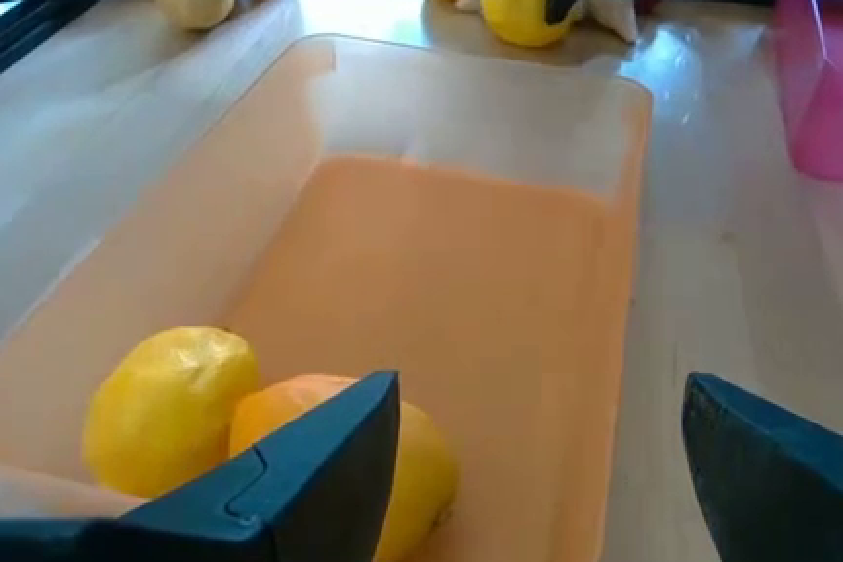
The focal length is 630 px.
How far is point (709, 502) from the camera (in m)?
0.095
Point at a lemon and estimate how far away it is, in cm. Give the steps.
Pixel: (170, 393)
Edges: (103, 382), (228, 434)
Apparent size = √((228 − 103)² + (434 − 382)²) = 135 px
Actual size ≈ 4.3 cm
Depth = focal length × actual size / apparent size = 630 × 4.3 / 135 = 20.1 cm
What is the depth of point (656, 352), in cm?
27.9
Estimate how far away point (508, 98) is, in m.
0.342
